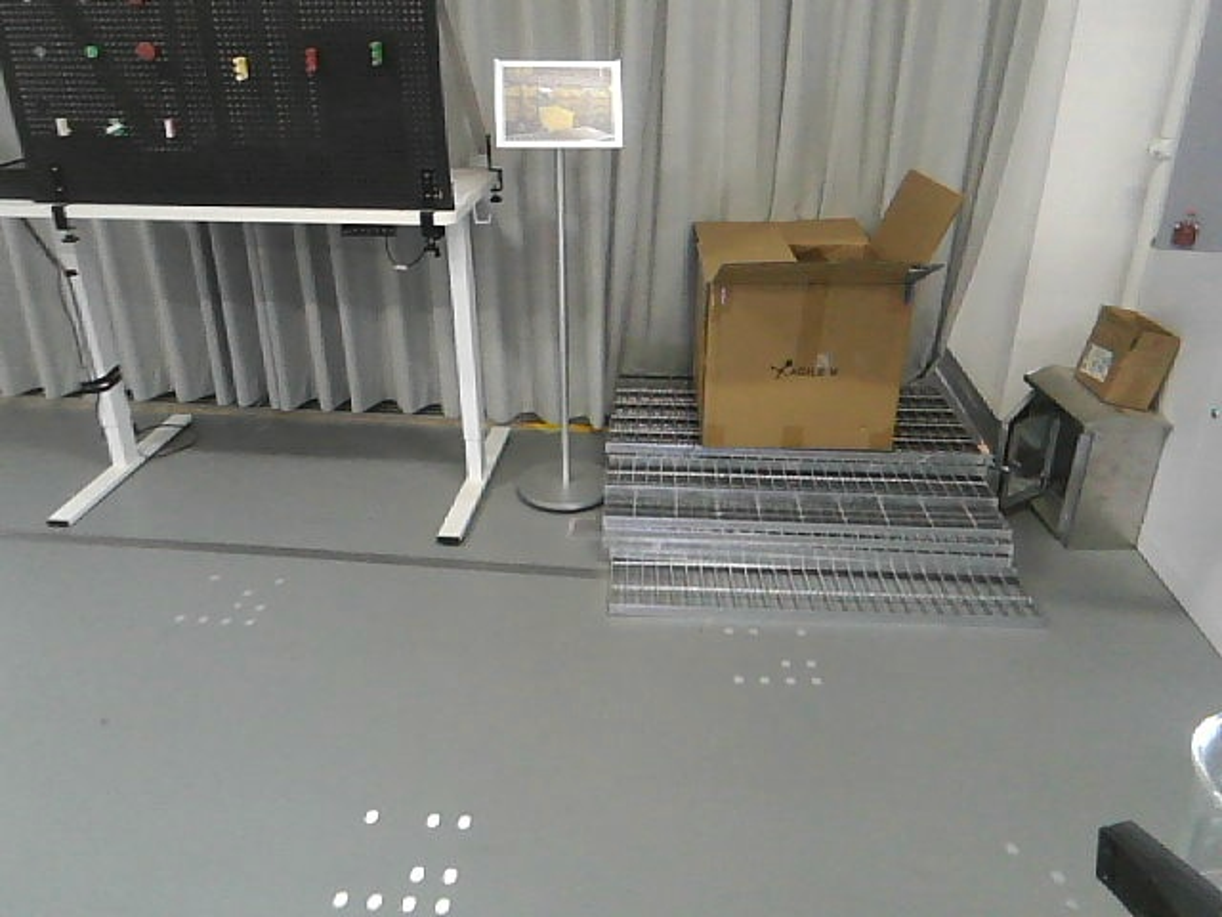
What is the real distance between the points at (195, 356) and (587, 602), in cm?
178.3
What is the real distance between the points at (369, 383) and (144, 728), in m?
1.478
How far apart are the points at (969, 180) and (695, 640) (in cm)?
159.3
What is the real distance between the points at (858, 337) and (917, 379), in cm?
69.9
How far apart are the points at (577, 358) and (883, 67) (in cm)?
119.9
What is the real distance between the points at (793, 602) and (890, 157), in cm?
131.1
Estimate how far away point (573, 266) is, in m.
2.836
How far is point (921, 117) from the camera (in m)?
2.739
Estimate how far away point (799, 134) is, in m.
2.727
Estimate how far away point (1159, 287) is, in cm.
232.9
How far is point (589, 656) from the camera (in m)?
2.046
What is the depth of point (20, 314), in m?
3.277
